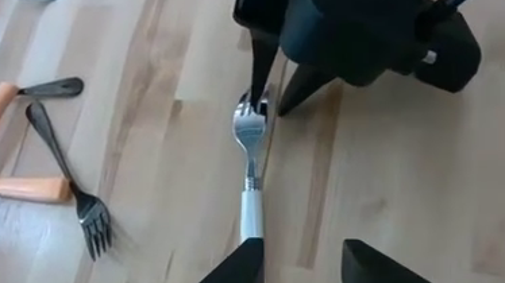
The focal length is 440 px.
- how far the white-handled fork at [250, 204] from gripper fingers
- about 179 mm
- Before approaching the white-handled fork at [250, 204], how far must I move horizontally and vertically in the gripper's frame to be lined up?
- left by 20 mm, down by 57 mm
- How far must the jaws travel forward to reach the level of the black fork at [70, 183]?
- about 225 mm
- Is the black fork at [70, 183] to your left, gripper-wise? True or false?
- true
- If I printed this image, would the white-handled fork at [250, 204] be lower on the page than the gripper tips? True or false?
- false
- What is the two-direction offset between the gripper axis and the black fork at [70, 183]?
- left by 164 mm, down by 64 mm
